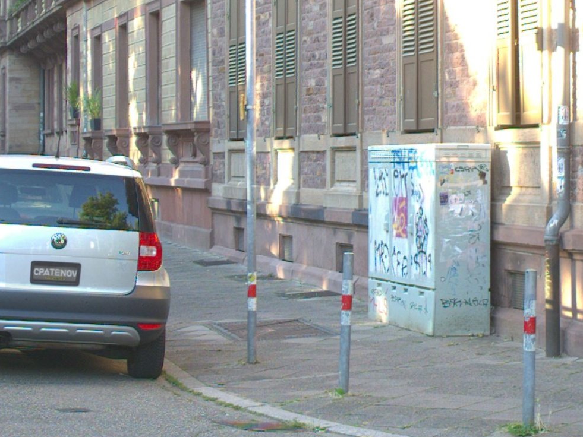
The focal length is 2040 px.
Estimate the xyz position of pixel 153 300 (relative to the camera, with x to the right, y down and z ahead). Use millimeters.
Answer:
(-994, 586, 14713)

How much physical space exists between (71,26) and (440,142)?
1307 inches

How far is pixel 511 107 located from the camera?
17316mm

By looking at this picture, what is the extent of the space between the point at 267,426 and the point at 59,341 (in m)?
2.32

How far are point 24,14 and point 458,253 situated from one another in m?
49.0

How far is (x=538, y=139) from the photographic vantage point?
16489 millimetres

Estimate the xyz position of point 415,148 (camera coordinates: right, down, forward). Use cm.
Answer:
(111, -62, 1820)

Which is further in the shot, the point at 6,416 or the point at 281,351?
the point at 281,351

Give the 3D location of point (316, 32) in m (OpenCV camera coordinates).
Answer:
(0.30, -2.20, 24.19)

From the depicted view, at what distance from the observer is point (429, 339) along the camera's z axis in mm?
17236

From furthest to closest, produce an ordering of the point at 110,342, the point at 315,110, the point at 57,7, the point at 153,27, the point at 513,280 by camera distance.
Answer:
the point at 57,7
the point at 153,27
the point at 315,110
the point at 513,280
the point at 110,342

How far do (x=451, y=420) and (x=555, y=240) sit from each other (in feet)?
12.0

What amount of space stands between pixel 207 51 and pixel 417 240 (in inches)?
565

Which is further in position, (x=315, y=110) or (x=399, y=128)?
(x=315, y=110)

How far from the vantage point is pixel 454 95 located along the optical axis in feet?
61.7

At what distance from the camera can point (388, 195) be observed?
69.3ft

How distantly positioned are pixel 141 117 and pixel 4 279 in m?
23.6

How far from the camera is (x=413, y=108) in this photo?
66.1 ft

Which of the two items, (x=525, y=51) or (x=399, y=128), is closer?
(x=525, y=51)

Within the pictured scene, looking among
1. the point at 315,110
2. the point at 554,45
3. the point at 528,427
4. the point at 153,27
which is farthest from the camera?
the point at 153,27

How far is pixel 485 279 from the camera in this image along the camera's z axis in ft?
56.0

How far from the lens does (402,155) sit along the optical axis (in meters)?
18.5

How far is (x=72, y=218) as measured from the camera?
14.6 metres
